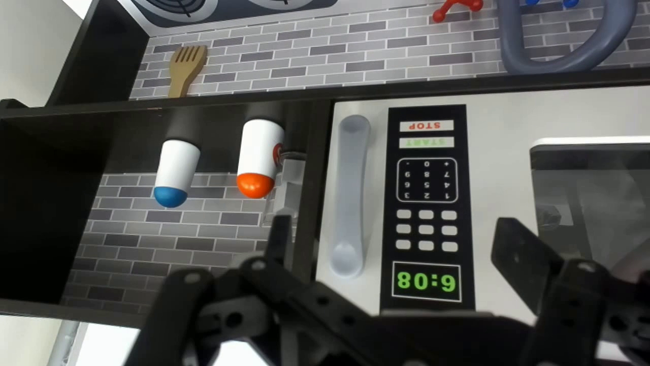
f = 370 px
Which one is farther, camera-wise: pixel (508,83) or pixel (607,264)?
=> pixel (607,264)
At what distance from the camera does pixel (173,156) appear? Give it in m. Digits only.
=> 0.331
So how far away from us is pixel (582,31) in this picture? Give it in m. Digits only.
=> 0.364
what is the distance from camera to pixel (82,44) minus the distance to the dark shelf at pixel (216,137)
Give it in m. Digits only.
=> 0.094
Do you think the orange-topped shaker at pixel (260,152) or the blue-topped shaker at pixel (177,168) is closer to the camera?
=> orange-topped shaker
